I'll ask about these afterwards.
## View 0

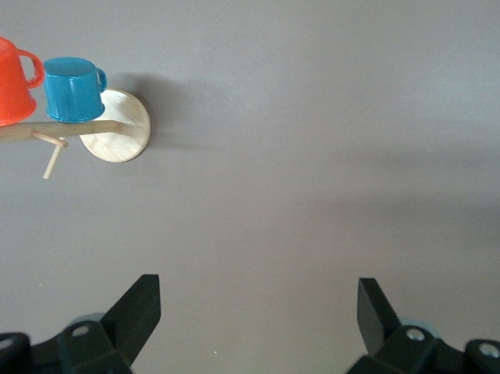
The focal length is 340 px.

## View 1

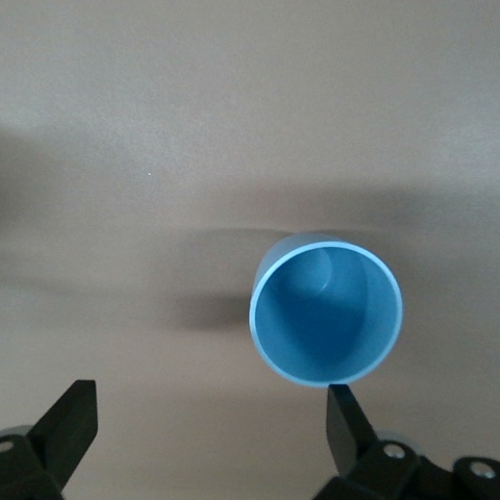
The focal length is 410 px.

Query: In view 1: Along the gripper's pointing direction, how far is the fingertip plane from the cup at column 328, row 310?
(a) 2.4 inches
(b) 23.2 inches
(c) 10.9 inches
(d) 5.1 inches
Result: (d) 5.1 inches
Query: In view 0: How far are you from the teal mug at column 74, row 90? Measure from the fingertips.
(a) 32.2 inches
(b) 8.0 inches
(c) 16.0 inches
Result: (c) 16.0 inches
